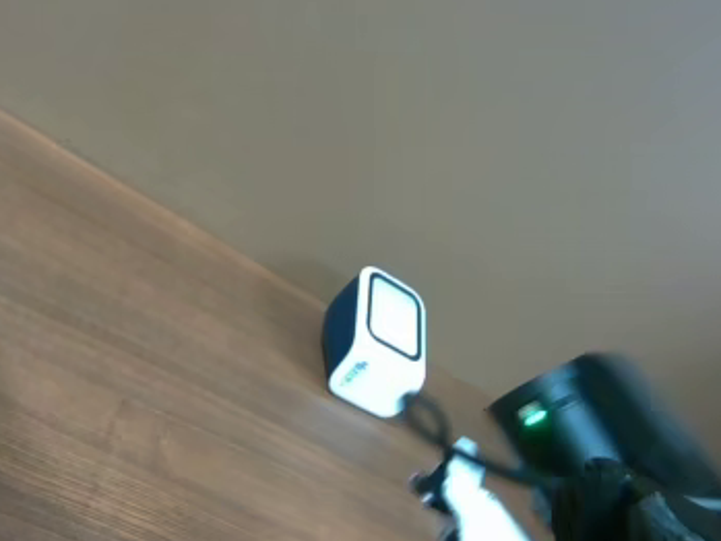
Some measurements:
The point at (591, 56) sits 64.6 centimetres from the camera.
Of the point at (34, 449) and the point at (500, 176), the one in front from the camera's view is the point at (34, 449).
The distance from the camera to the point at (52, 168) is 58.7 centimetres.
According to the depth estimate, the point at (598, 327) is 83.0 centimetres from the camera.
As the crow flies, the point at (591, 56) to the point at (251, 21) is 31.3 centimetres.
